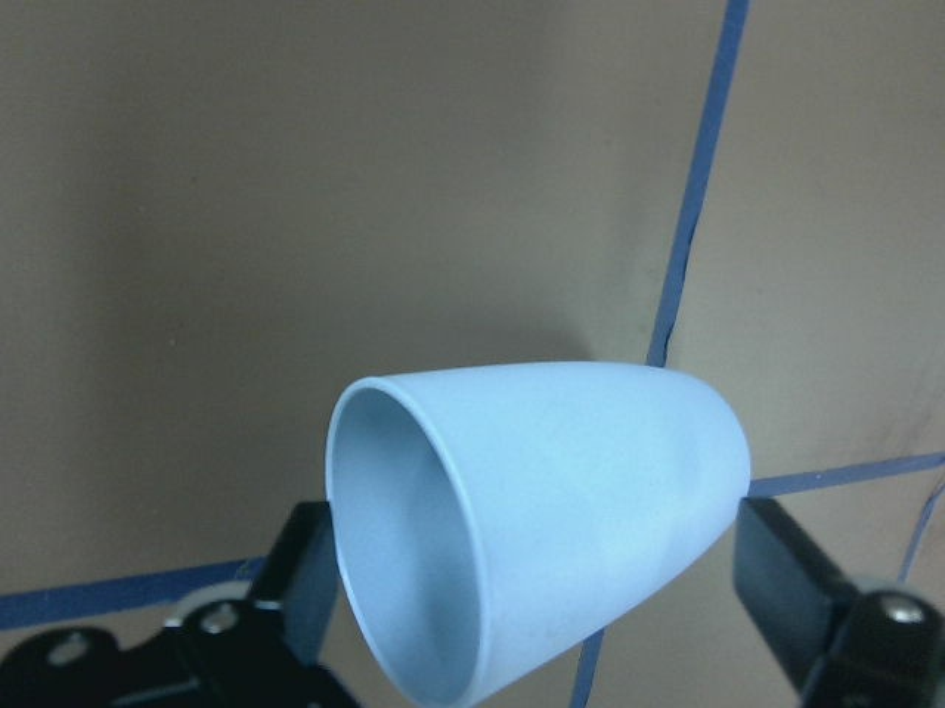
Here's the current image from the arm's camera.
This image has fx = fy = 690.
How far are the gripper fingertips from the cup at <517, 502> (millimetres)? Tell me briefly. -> The cup at <517, 502> is located 19 millimetres from the end effector's fingertips.
